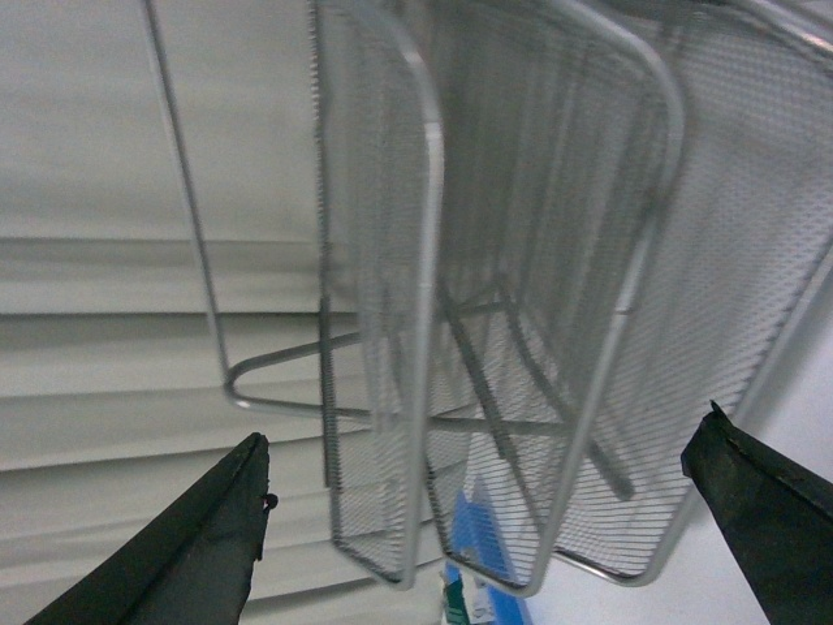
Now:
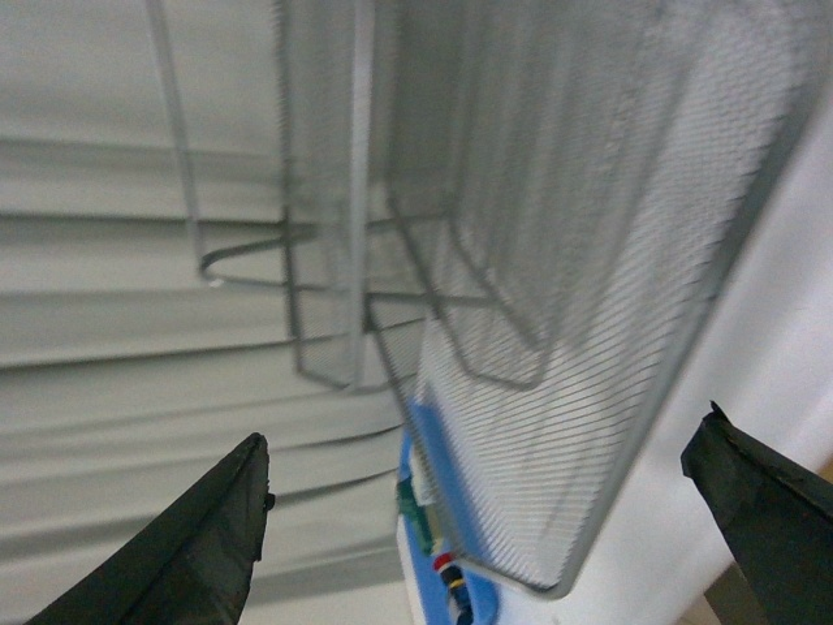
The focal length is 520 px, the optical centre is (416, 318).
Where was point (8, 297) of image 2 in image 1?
[17, 400]
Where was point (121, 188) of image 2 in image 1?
[141, 282]
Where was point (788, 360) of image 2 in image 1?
out of view
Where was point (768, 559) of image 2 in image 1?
on the gripper
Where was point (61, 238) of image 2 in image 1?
[76, 337]
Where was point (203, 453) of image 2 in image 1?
hidden
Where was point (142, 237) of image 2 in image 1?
[163, 333]
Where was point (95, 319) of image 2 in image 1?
[111, 419]
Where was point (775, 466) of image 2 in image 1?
on the gripper
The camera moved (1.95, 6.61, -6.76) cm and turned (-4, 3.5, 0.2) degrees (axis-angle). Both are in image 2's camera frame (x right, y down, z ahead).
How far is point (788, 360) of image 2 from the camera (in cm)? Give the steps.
Match in image 1: out of view, so can't triangulate
Depth ≈ 21.2 cm
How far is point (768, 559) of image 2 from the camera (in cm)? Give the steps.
Match in image 1: it moves with the camera, so can't triangulate
Depth ≈ 8.2 cm
